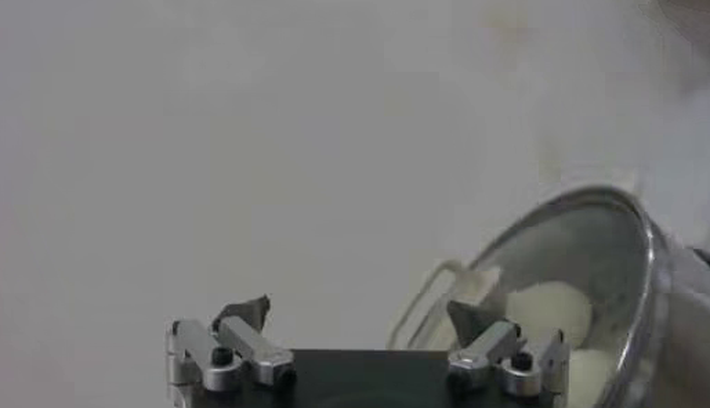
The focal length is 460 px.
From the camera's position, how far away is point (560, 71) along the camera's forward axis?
29.93 inches

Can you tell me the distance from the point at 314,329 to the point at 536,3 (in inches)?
25.71

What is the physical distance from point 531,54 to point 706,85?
0.304 m

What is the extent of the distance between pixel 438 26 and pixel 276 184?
0.377 metres

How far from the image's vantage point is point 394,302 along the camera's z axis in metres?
0.658

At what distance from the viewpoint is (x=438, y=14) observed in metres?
0.758

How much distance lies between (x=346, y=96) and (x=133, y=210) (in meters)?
0.359

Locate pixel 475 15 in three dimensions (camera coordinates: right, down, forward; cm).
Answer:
(20.3, -31.6, 76.3)

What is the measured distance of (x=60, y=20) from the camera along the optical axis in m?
0.676

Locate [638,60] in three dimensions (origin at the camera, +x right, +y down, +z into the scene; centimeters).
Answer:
(48.6, -24.6, 78.1)

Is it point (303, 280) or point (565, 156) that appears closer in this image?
point (303, 280)

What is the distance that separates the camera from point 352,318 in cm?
64.6

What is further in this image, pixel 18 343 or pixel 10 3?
pixel 10 3

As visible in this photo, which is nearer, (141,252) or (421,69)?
(141,252)

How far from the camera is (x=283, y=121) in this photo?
694 mm

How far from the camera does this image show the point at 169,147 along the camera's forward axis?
0.666 meters

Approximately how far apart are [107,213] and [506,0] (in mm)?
724

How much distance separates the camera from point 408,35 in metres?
0.739

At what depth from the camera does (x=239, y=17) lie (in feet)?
2.345

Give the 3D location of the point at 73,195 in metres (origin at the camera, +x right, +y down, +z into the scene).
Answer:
(-0.403, -0.012, 0.635)

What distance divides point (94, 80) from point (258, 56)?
0.819 feet
